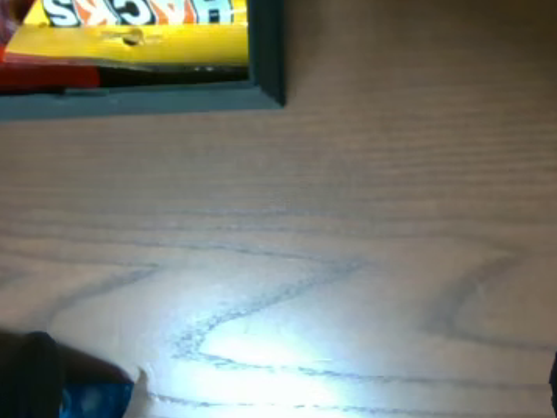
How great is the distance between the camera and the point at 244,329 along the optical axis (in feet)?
0.939

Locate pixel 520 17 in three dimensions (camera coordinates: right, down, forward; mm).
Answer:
(126, -100, 253)

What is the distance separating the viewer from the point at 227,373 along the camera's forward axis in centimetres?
29.0

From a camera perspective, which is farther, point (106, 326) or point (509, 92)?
point (106, 326)

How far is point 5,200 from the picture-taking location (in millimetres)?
297

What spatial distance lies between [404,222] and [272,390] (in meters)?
0.119

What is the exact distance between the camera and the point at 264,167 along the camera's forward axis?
27.7 centimetres

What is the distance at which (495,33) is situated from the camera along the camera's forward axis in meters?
0.256

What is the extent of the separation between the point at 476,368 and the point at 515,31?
7.12 inches

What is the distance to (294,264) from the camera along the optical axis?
280 millimetres

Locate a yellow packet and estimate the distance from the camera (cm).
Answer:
(147, 3), 22.4 cm

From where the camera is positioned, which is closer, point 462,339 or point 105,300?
point 462,339

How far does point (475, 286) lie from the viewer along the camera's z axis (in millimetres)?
268

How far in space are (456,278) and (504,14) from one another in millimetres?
141

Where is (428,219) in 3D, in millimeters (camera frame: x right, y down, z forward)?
(80, 5, 268)

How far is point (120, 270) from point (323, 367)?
12.6 cm

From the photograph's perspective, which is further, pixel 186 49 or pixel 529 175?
pixel 529 175

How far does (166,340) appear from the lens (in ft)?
0.960
